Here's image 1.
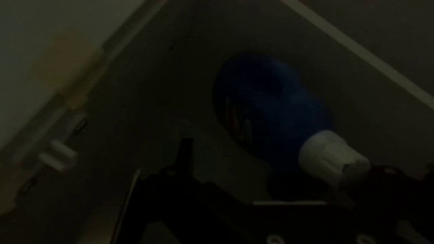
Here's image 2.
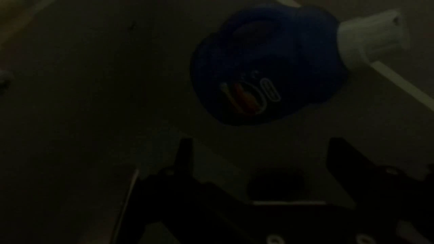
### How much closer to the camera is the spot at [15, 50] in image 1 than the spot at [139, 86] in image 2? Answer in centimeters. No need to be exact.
21 centimeters

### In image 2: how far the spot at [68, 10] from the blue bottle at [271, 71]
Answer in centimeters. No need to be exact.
about 11 centimeters

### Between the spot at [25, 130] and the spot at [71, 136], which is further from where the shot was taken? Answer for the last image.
the spot at [71, 136]

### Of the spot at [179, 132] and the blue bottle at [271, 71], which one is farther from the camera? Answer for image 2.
the spot at [179, 132]

